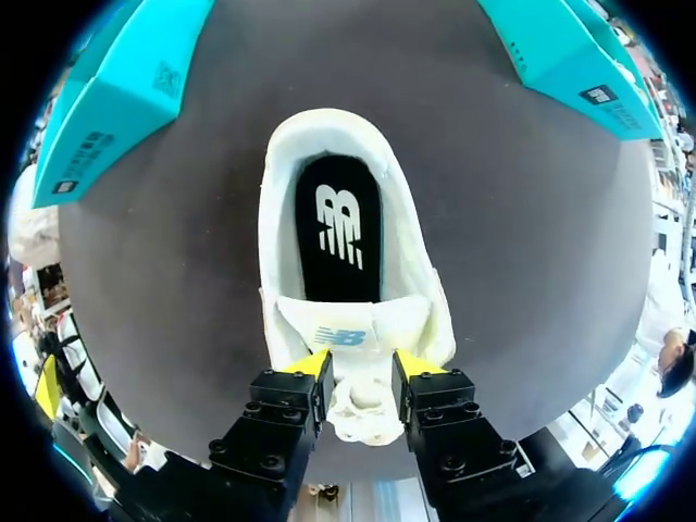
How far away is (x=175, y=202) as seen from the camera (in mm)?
176

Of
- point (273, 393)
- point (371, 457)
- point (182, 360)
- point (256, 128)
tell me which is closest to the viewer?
point (273, 393)

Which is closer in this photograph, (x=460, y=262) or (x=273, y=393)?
(x=273, y=393)

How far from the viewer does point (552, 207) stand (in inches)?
7.81

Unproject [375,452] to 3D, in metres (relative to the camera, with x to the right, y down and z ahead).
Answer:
(0.019, 0.289, 0.271)

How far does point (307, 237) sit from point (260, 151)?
0.339 feet

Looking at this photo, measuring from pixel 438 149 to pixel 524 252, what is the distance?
14.6 centimetres

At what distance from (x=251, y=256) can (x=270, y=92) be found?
0.532 feet

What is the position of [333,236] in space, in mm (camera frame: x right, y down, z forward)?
(-20, -21, 153)

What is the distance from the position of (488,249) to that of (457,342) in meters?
0.10

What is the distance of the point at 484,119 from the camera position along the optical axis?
0.573 feet

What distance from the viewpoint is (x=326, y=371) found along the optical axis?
101 millimetres

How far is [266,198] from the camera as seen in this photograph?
10.4 centimetres

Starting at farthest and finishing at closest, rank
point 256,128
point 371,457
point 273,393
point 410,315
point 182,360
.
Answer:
point 371,457
point 182,360
point 256,128
point 410,315
point 273,393

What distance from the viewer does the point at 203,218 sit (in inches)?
7.22

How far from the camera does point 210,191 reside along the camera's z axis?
178 millimetres

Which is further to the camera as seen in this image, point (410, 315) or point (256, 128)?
point (256, 128)

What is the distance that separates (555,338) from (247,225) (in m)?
0.42

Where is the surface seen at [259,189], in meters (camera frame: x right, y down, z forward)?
(-0.093, -0.070, 0.182)

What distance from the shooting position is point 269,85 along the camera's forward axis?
15.7 centimetres

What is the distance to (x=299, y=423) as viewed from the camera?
6.4 cm

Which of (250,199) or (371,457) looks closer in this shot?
(250,199)

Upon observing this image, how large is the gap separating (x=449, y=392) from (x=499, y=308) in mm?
191
